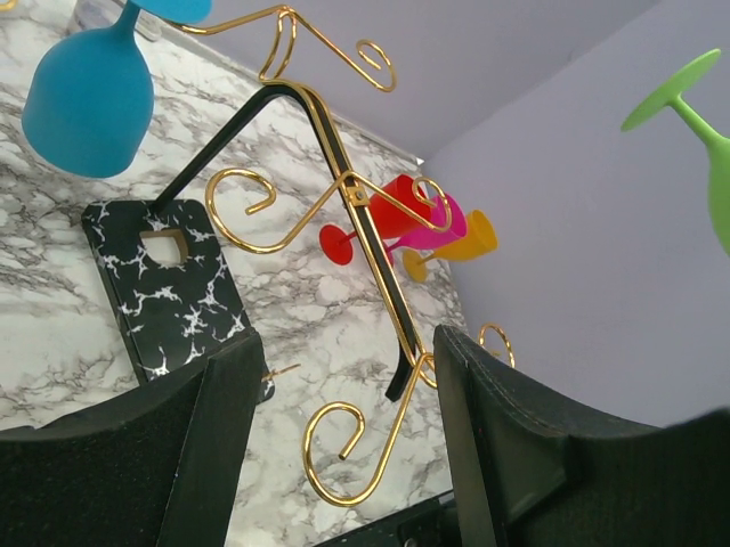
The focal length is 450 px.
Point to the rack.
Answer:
(397, 305)

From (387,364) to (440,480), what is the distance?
0.205 meters

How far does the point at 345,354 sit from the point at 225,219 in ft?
0.847

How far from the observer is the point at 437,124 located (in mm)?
1037

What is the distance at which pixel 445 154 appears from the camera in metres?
1.120

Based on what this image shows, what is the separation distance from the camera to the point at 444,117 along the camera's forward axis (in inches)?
40.14

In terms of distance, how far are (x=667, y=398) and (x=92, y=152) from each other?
86.5 cm

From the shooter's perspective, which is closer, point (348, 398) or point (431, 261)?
point (348, 398)

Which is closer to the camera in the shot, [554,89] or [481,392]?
[481,392]

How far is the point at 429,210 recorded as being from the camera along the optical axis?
0.680 m

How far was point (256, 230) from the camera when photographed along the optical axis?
63.4 cm

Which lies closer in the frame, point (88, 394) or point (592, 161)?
point (88, 394)

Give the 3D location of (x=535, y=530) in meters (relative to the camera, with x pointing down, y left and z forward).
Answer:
(0.039, -0.026, 0.069)

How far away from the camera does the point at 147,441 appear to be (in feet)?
0.233

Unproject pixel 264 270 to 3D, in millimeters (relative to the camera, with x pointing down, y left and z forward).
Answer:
(-12, 145, 616)

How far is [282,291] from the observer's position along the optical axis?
2.051ft

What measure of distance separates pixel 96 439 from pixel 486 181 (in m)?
1.047

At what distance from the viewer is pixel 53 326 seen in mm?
405
